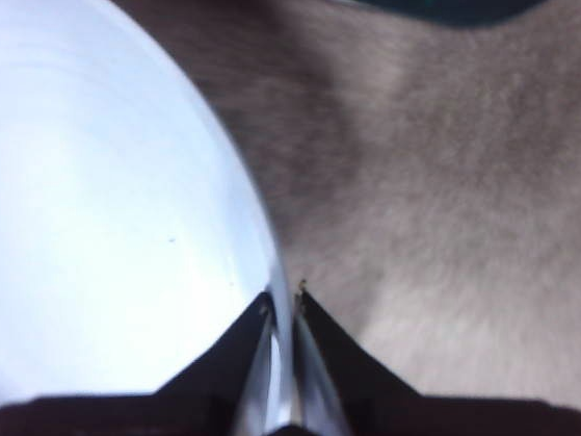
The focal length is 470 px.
Measure how much further back the blue plate at (77, 226) is relative to the spot at pixel (159, 119). Measure in inches. Roughly is fine.
Answer: Approximately 1 in
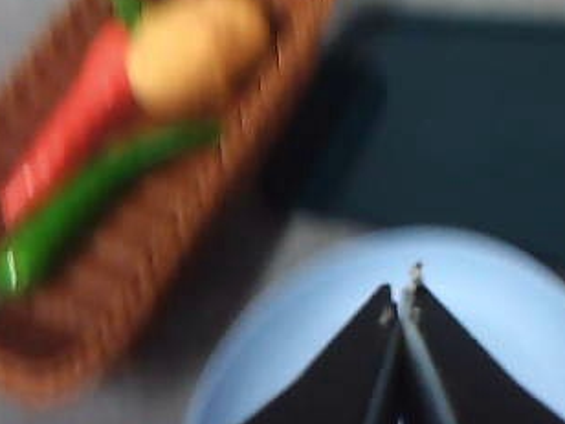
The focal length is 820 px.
Measure how much further back the spot at pixel (208, 92) is relative to the plate at (534, 334). Measure in inches. Roughly is fine.
Answer: Approximately 4 in
